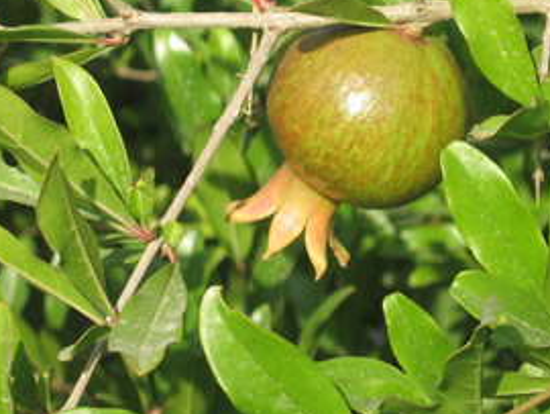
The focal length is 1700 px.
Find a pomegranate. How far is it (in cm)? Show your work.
Position in the image: (353, 129)
Opposite edges: (265, 255), (428, 37)
Span in pixels = √((428 - 265)² + (255 - 37)²) = 272 px
True span ≈ 7.7 cm
Distance from the camera = focal length × true span / span in pixels = 1700 × 7.7 / 272 = 48.1 cm
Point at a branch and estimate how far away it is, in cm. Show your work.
Position in the image: (182, 196)
Opposite edges: (68, 404), (276, 29)
Span in pixels = √((276 - 68)² + (404 - 29)²) = 429 px
True span ≈ 12.0 cm
Distance from the camera = focal length × true span / span in pixels = 1700 × 12.0 / 429 = 47.6 cm
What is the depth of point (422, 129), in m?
0.478
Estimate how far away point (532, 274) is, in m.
0.463
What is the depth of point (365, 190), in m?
0.487
